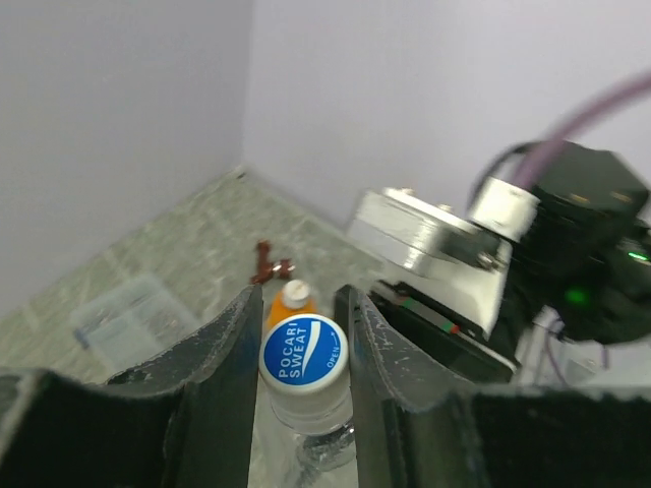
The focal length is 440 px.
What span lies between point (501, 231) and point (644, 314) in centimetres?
16.3

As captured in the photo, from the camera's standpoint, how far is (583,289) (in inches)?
10.47

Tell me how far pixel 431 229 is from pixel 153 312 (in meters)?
0.609

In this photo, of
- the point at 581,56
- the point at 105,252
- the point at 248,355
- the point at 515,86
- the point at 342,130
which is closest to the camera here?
the point at 248,355

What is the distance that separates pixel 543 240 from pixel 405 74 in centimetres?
57.2

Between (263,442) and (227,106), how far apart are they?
89.9cm

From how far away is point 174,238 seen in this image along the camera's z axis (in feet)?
2.727

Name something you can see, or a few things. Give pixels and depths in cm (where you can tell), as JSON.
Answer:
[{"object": "white cap", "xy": [295, 295]}, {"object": "blue cap", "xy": [303, 352]}, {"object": "flat clear plastic box", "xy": [126, 320]}, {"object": "brown bottle", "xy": [265, 267], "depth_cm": 80.2}]

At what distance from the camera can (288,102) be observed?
875 millimetres

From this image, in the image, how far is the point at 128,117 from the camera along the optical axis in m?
0.681

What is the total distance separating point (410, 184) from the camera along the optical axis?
2.727ft

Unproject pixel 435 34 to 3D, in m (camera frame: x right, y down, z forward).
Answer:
(0.168, -0.320, 0.666)

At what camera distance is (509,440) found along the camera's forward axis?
31 mm

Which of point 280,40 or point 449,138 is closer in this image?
point 449,138

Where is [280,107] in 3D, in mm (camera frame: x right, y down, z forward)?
(-91, -277, 890)

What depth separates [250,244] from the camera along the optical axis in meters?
0.859

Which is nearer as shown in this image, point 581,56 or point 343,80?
point 581,56

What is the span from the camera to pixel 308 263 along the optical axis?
0.856 meters
